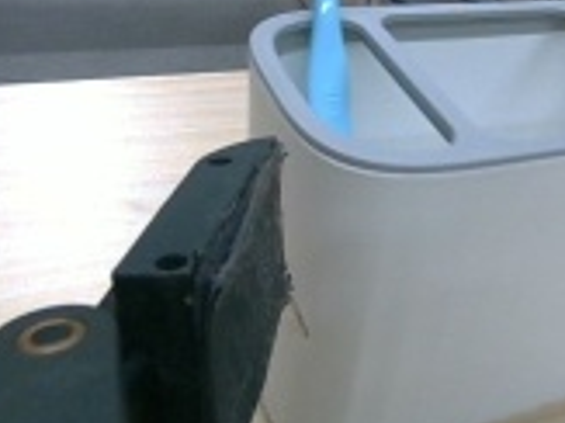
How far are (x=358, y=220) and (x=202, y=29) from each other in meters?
1.845

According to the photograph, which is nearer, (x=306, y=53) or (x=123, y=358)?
(x=123, y=358)

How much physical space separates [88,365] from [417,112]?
0.467ft

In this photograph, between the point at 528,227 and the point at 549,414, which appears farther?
the point at 549,414

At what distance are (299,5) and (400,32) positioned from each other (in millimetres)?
1963

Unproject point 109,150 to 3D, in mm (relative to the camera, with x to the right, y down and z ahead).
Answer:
(-74, -27, 345)

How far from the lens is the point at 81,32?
6.110ft

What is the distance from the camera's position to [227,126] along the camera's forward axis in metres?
0.368

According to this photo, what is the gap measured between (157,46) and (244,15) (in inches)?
11.70

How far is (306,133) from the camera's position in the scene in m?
0.159

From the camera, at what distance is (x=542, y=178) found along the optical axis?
0.164 meters

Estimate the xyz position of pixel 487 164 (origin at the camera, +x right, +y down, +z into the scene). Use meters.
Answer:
(0.044, -0.010, 0.156)

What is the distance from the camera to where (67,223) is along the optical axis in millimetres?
304

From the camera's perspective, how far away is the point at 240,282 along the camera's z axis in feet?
0.272

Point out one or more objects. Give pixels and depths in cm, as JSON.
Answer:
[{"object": "holder", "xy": [459, 282], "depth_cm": 17.9}]

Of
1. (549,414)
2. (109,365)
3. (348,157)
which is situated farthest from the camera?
(549,414)

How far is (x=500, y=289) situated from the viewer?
0.613 ft

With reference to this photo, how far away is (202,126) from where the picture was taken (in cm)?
36.5
